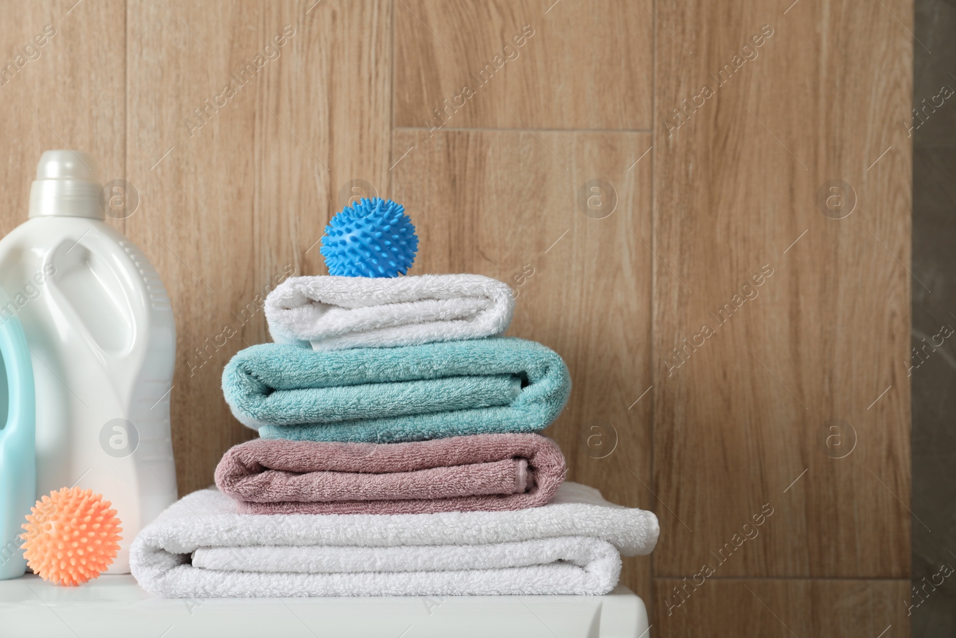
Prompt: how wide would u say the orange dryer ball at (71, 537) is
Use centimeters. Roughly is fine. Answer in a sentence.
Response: The width of the orange dryer ball at (71, 537) is 7 cm.

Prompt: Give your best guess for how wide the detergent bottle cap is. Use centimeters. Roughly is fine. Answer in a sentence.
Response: The true width of the detergent bottle cap is 5 cm.

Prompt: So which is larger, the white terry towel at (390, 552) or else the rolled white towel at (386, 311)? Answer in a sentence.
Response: Going by longest dimension, the larger of the white terry towel at (390, 552) and the rolled white towel at (386, 311) is the white terry towel.

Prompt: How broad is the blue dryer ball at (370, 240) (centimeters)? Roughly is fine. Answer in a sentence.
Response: The real-world width of the blue dryer ball at (370, 240) is close to 7 cm.

